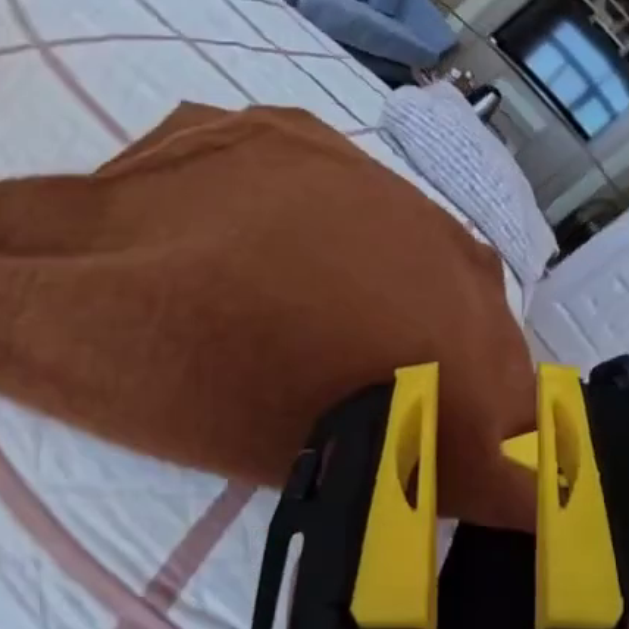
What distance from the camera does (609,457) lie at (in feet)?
0.222

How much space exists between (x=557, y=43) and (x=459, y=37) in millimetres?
812

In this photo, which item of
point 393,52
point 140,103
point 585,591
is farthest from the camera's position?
point 393,52

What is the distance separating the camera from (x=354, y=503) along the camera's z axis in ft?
0.256

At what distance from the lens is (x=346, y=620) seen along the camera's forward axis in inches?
2.27

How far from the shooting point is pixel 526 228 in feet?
1.657

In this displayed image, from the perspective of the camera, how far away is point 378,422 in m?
0.097

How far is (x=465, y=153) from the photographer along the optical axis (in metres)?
0.498

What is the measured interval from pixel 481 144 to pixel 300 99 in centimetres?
24.2

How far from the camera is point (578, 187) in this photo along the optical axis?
2.867 m

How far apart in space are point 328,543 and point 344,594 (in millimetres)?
11

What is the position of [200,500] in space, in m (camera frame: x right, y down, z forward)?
(-0.053, 0.076, 0.169)

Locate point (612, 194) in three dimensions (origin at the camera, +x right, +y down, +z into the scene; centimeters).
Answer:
(233.4, -110.0, 272.5)

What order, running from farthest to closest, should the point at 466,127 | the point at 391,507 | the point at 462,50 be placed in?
the point at 462,50
the point at 466,127
the point at 391,507

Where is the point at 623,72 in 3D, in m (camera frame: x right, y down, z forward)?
(2.254, -2.128, 2.412)

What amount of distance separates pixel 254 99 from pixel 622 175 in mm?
3458

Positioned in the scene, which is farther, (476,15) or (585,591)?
(476,15)

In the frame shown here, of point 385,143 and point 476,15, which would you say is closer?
point 385,143

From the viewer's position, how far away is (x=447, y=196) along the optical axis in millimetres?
542

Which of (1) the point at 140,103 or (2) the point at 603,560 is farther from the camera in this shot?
(1) the point at 140,103

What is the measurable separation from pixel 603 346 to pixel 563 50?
2560 mm

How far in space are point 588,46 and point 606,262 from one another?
2274mm

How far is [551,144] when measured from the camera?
2.873 metres
